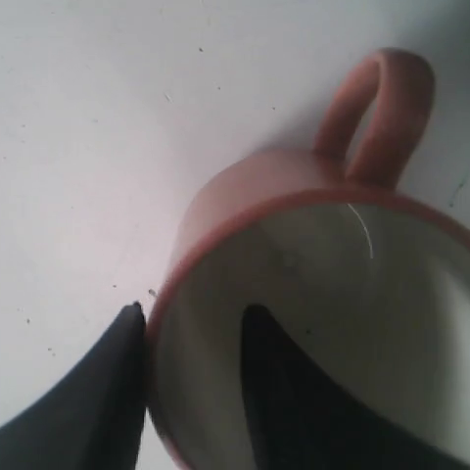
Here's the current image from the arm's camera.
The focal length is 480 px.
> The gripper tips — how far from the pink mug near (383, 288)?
3.2 inches.
